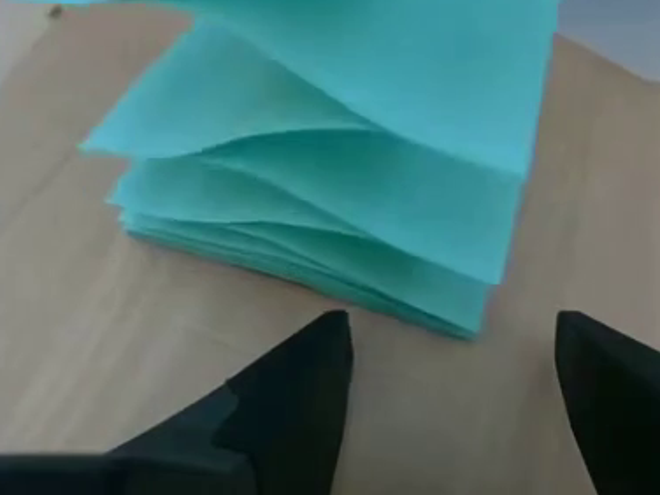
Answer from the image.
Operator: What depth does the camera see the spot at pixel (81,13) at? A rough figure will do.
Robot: 15 centimetres
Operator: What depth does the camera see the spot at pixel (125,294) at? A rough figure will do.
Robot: 12 centimetres
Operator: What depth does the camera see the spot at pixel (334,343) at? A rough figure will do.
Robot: 9 centimetres
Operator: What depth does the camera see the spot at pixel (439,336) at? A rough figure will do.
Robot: 11 centimetres
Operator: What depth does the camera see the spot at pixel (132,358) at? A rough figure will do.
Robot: 11 centimetres
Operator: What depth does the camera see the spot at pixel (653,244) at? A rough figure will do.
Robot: 12 centimetres
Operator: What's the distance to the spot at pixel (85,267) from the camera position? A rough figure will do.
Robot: 12 centimetres
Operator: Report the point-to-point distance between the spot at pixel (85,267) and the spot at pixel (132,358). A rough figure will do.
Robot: 2 centimetres
